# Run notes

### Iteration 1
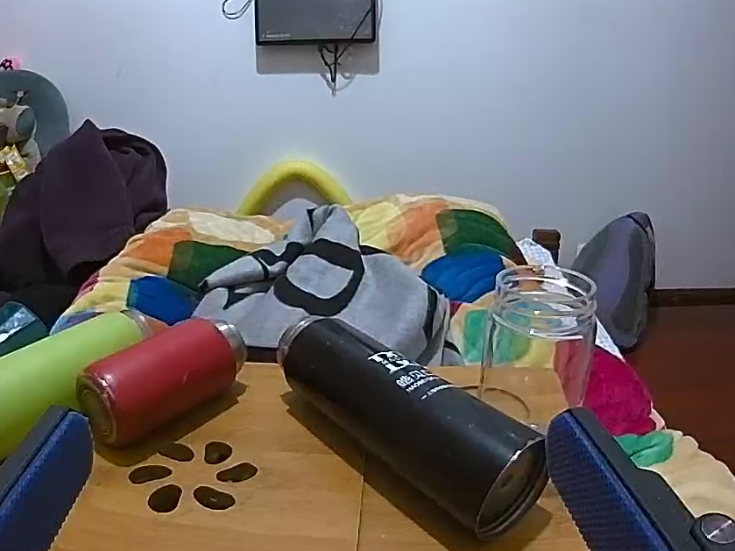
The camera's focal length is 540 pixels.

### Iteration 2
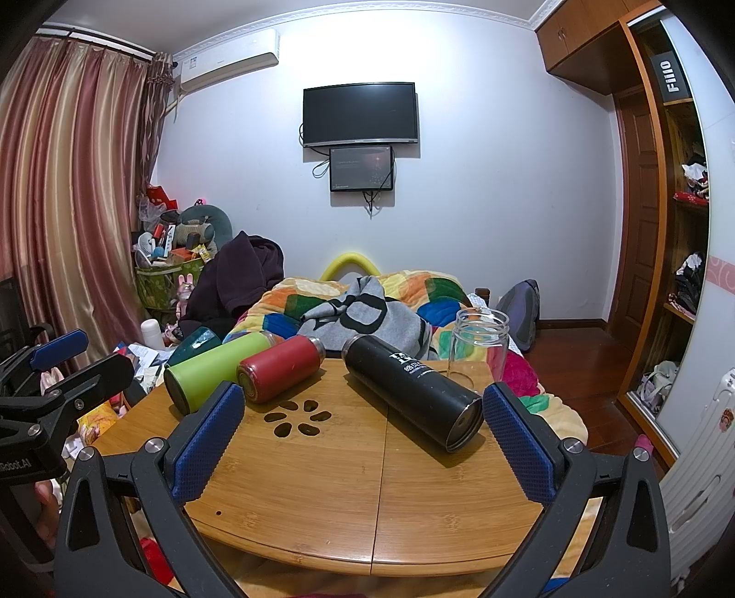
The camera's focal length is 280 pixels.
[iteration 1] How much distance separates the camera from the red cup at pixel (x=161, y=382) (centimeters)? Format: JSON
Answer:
{"result_cm": 34.7}
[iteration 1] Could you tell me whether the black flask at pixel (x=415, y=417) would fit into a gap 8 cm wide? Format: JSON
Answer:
{"result": true}
